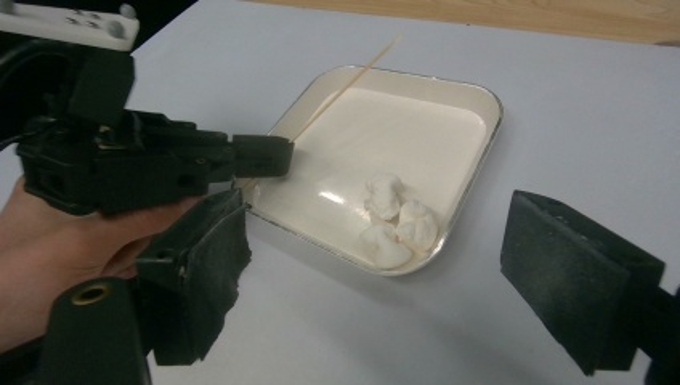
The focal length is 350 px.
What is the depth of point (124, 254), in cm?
19.0
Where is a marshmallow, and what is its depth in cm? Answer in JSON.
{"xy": [390, 254], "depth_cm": 18.6}
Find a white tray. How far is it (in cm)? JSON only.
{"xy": [409, 125], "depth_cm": 25.7}
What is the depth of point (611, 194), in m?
0.191
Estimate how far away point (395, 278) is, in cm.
19.5
